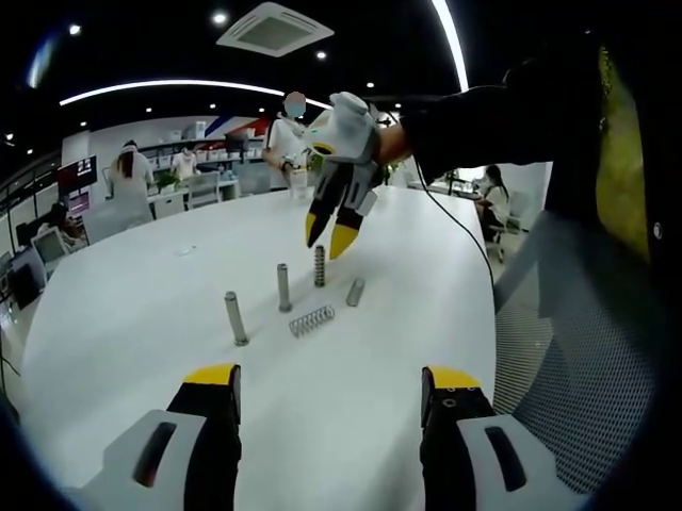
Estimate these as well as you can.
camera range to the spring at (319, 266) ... 12.0 inches
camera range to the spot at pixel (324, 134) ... 8.5 inches
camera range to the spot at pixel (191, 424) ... 1.8 inches
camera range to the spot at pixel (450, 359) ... 7.6 inches
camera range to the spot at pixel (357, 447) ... 4.7 inches
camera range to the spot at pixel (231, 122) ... 174.9 inches
